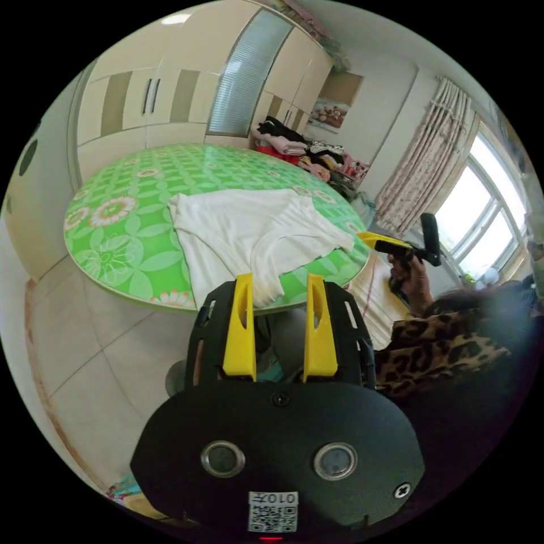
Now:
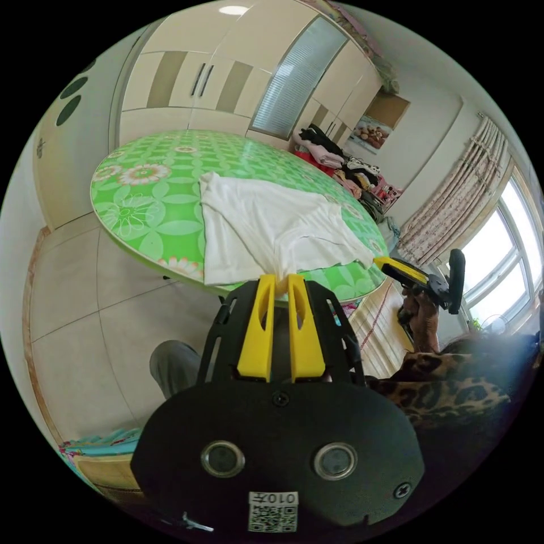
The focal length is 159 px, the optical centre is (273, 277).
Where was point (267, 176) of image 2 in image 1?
[233, 183]
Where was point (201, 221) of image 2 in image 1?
[179, 249]
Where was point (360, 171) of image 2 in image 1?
[324, 153]
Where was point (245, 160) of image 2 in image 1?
[208, 170]
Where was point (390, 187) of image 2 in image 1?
[357, 162]
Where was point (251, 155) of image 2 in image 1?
[214, 163]
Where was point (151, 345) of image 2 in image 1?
[162, 371]
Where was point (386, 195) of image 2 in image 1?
[355, 171]
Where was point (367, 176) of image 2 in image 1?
[332, 156]
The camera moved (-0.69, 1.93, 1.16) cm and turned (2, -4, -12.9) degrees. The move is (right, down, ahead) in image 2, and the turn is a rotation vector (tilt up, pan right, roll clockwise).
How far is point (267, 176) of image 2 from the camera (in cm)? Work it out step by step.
Same point in image 1: (233, 183)
Lens distortion: too large to triangulate
Estimated depth ≈ 42.6 cm
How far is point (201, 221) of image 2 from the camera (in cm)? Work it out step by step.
Same point in image 1: (179, 249)
Lens distortion: too large to triangulate
Estimated depth ≈ 22.0 cm
